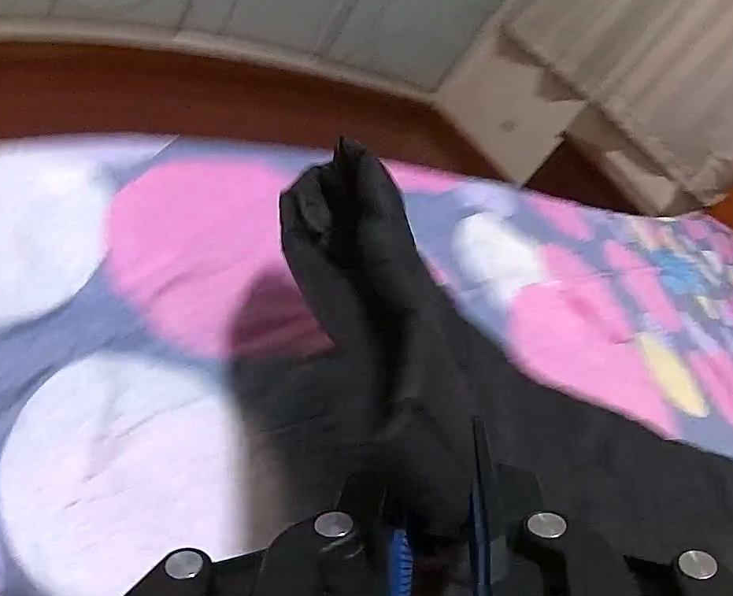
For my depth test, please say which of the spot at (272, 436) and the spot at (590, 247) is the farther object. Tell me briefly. My answer is the spot at (590, 247).
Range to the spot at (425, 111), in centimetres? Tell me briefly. Close to 230.5 centimetres.
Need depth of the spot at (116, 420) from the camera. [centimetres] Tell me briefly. 13.3 centimetres, roughly.
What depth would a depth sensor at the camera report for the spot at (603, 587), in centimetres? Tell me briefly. Roughly 5.6 centimetres from the viewpoint.
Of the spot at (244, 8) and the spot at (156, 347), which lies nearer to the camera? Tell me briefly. The spot at (156, 347) is closer to the camera.
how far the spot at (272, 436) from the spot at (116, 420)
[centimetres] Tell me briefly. It's about 5.3 centimetres.
